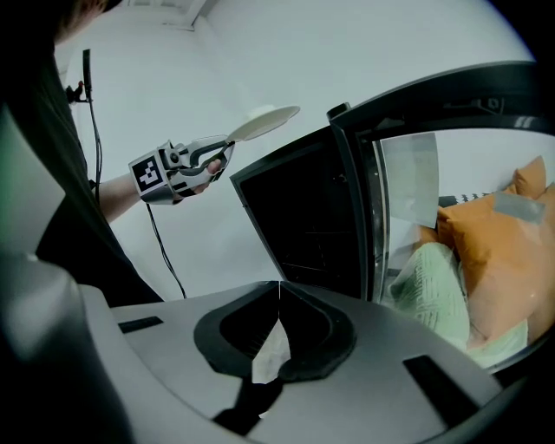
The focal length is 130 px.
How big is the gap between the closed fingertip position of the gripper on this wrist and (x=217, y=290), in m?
0.711

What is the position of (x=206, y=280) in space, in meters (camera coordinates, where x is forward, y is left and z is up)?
(0.605, 0.381, -0.327)

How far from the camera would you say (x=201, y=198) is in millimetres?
613

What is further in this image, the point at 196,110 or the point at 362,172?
the point at 196,110

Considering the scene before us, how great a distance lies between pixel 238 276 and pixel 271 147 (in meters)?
0.821

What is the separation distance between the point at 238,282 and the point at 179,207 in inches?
20.76

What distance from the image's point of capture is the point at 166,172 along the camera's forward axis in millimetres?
151

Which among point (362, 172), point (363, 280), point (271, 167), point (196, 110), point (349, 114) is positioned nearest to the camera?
point (349, 114)

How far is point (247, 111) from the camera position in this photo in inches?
28.46

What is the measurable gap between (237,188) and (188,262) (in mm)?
462

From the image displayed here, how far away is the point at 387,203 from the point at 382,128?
0.098 m

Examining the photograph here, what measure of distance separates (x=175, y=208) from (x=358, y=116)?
722 mm

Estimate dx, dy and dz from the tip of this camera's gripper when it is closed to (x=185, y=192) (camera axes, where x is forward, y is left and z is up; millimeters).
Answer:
(77, 144, 96)

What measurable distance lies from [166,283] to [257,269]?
518 millimetres

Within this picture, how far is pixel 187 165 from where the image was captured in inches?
8.15

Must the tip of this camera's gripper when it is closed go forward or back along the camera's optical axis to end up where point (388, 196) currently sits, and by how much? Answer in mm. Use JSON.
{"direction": "forward", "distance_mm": 37}

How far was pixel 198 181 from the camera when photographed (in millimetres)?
181

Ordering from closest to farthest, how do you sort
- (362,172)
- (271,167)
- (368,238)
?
1. (362,172)
2. (368,238)
3. (271,167)

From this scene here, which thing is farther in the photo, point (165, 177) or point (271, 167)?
point (271, 167)

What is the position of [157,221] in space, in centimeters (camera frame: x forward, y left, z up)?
(47.7, 56.0, -1.3)

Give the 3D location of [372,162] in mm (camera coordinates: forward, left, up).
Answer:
(132, -114, 68)

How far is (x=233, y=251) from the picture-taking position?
0.710 metres

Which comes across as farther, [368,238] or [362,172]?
[368,238]

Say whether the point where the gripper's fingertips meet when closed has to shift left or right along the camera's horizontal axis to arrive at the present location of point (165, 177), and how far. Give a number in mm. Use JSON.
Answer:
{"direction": "left", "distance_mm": 157}

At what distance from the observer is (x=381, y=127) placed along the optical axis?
0.094m

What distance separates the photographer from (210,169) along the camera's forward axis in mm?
192

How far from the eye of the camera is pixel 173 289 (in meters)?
0.486
